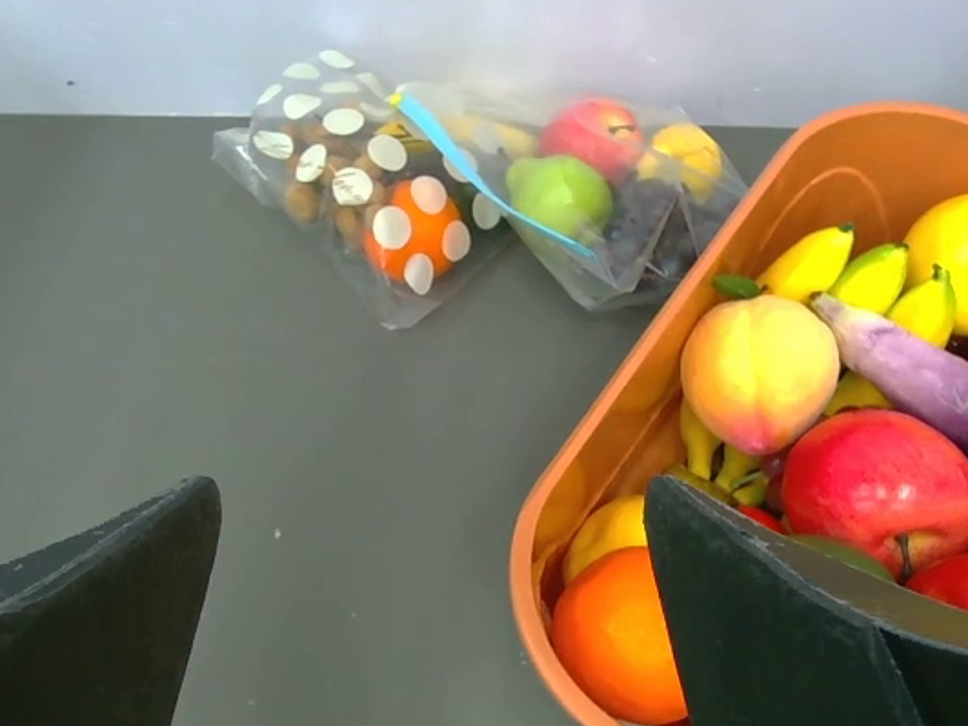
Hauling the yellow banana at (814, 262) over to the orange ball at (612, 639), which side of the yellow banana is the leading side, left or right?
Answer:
left
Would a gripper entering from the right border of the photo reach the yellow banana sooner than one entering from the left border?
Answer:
yes
